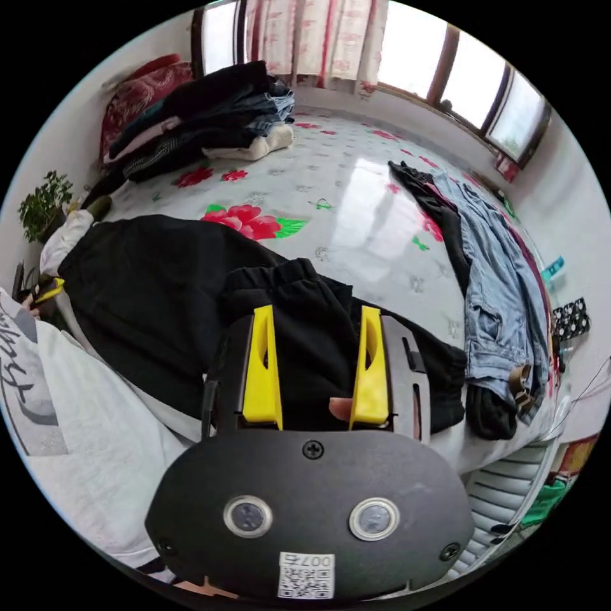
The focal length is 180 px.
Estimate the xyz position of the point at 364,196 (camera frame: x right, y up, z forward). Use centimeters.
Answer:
(15.7, 30.2, 40.1)

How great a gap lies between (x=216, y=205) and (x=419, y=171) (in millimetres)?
868

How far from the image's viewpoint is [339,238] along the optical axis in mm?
328

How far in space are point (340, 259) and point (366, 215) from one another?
0.546 feet

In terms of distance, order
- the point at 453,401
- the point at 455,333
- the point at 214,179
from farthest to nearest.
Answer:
the point at 214,179 > the point at 455,333 > the point at 453,401

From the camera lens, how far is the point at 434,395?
0.722 ft

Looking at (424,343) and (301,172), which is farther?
(301,172)

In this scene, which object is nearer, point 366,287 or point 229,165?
point 366,287

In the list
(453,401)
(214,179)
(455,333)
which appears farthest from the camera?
(214,179)

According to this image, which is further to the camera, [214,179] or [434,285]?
[214,179]

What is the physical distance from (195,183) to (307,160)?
14.40 inches

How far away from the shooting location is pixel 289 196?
1.220 feet

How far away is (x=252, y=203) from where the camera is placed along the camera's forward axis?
353mm

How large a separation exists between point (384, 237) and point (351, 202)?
0.417ft

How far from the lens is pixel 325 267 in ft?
0.971

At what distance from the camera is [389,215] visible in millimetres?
382

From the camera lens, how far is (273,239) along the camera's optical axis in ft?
1.025

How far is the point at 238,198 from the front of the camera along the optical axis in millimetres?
361

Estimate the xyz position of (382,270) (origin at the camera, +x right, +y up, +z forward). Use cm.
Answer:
(14.5, 7.7, 30.9)

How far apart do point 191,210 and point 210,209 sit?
0.056 metres

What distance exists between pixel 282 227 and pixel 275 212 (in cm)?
5.1

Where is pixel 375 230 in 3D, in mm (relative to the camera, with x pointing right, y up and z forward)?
(153, 176, 350)

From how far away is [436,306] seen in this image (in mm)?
295
